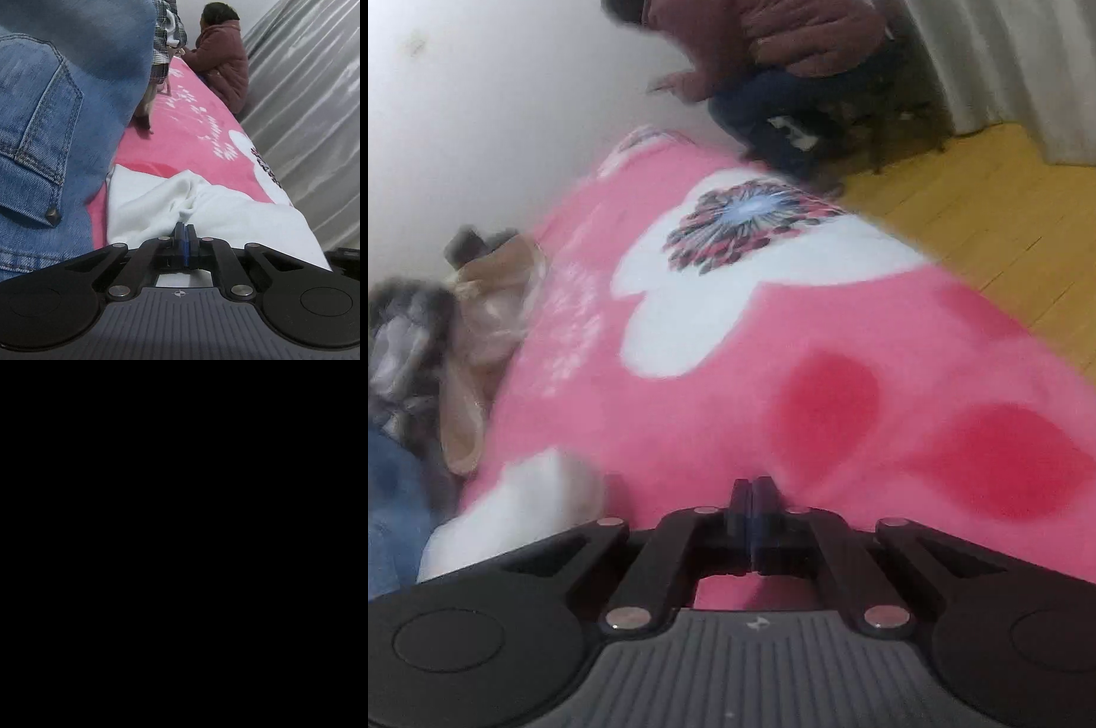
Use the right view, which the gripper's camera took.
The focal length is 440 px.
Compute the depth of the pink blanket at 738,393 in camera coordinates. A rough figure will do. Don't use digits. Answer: eighteen centimetres
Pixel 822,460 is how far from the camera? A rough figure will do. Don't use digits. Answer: fourteen centimetres
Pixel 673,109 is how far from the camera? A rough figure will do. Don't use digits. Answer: one hundred forty-nine centimetres
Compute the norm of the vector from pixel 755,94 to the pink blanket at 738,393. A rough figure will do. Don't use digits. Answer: one hundred three centimetres
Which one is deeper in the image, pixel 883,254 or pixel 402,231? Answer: pixel 402,231
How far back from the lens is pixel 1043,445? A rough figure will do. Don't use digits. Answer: ten centimetres
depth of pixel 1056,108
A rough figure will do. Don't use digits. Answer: sixty-six centimetres
